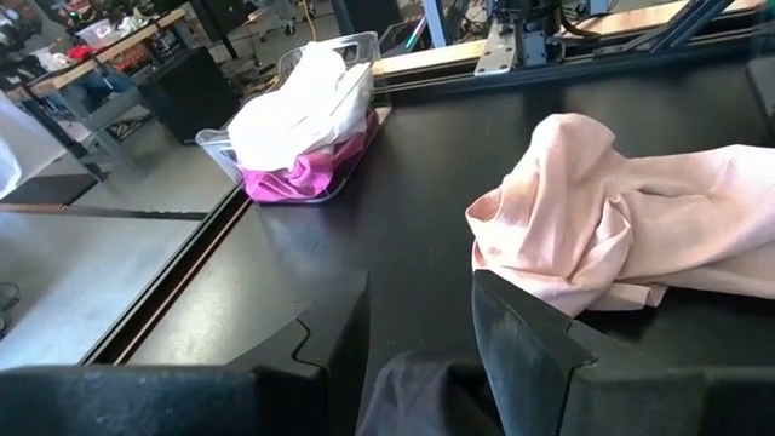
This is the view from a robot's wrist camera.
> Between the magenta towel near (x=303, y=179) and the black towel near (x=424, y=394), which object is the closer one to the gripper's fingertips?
The black towel.
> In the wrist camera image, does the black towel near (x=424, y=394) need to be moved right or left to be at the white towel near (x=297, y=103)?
Left.
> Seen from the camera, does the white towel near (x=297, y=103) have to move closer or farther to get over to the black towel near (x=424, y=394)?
Closer.
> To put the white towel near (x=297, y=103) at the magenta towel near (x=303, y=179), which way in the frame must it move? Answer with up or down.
Down.
